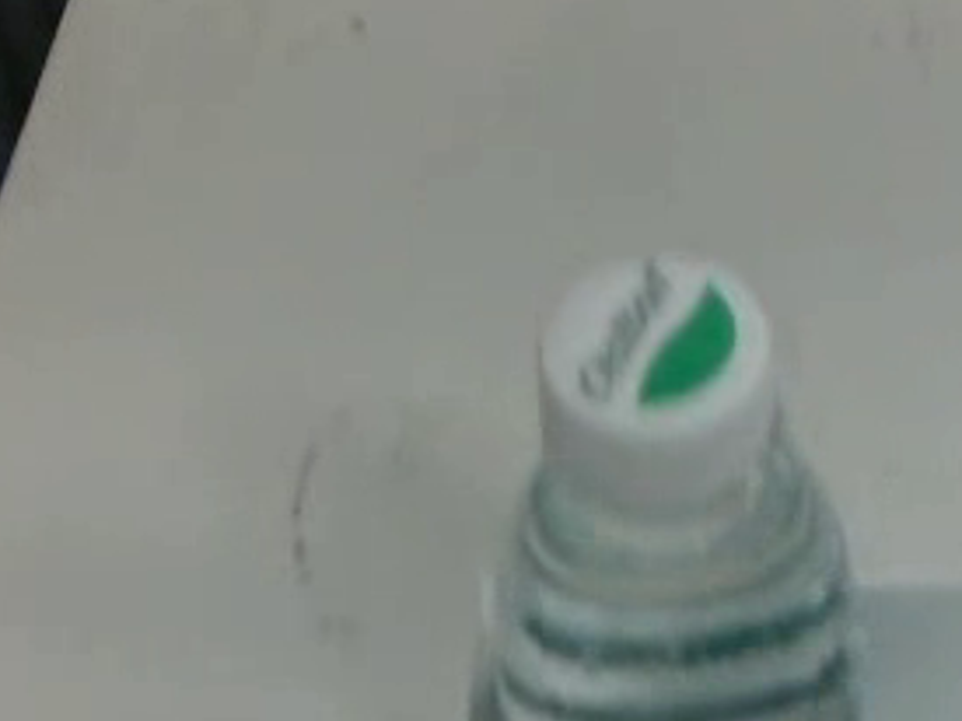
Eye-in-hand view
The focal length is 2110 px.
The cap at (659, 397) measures 3.1 centimetres across.
